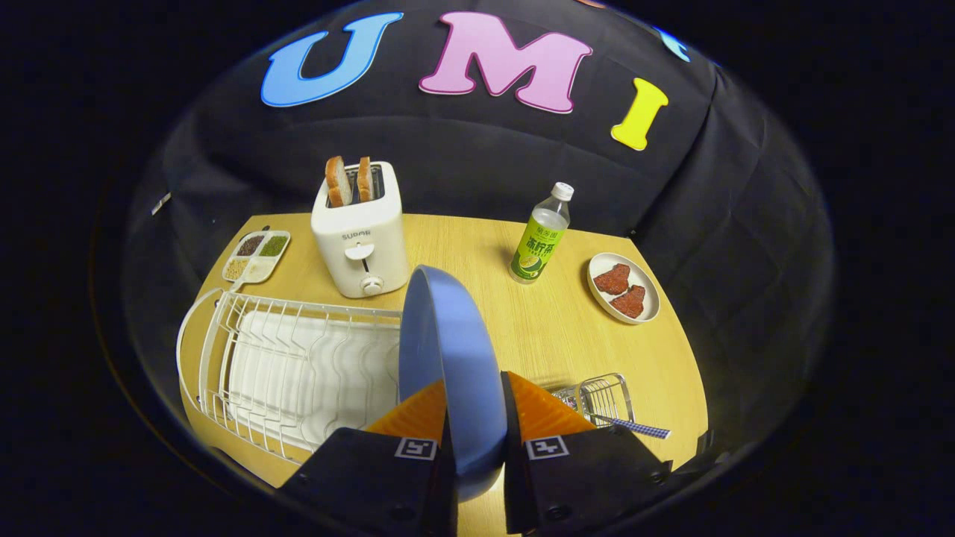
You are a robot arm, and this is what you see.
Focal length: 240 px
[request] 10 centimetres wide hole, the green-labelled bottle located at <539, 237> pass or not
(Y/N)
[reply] Y
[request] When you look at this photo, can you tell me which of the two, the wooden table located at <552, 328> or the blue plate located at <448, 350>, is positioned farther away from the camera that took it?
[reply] wooden table
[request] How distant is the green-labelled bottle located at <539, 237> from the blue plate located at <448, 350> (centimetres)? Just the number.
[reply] 29.0
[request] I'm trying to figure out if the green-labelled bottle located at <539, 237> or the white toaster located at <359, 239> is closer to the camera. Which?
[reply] white toaster
